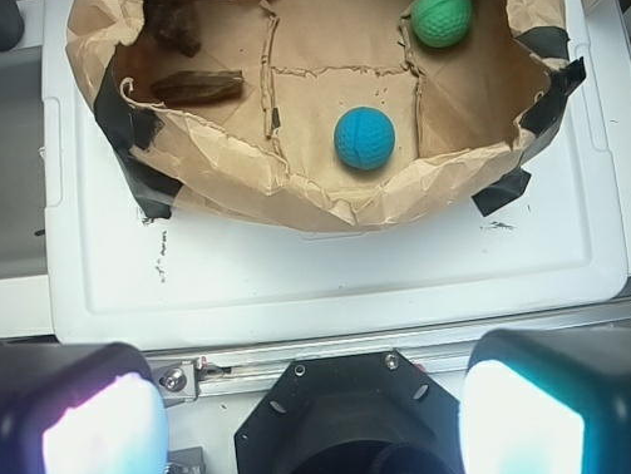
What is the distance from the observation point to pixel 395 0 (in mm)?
299

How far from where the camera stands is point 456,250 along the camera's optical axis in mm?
290

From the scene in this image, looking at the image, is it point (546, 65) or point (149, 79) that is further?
point (149, 79)

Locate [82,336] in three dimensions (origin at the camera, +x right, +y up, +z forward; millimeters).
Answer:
(-164, -71, 281)

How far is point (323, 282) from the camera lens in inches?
11.29

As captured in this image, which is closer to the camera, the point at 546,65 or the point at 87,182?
the point at 546,65

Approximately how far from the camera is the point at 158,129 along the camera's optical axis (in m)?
0.170

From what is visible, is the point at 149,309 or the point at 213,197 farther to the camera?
the point at 149,309

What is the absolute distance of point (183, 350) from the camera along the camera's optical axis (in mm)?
284

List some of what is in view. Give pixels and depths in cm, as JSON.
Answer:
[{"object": "brown paper bag", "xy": [292, 198], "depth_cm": 16.5}, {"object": "blue ball", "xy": [364, 137], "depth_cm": 26.1}, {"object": "white tray", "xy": [331, 281], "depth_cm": 28.7}]

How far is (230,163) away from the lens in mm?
167

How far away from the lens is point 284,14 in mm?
298

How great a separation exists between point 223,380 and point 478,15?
31.3 cm

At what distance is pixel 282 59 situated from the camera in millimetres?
295

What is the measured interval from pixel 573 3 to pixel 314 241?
0.887ft

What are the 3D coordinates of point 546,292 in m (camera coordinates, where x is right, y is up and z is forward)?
(0.161, -0.039, 0.289)

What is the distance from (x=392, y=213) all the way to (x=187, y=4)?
0.236 m

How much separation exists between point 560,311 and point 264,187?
0.240 meters
